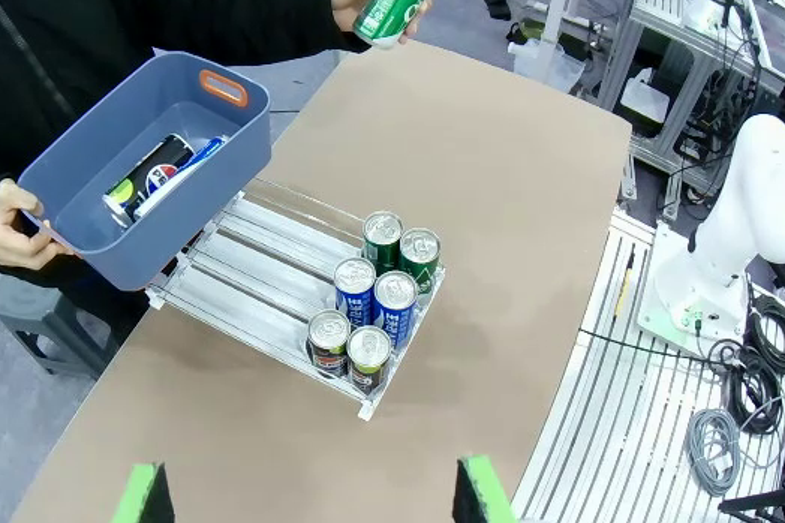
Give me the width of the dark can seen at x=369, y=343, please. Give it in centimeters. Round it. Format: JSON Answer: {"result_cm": 4}
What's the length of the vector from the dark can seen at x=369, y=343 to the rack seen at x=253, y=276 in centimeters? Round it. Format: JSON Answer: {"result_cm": 26}
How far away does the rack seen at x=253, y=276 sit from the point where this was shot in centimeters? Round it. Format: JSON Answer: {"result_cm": 82}
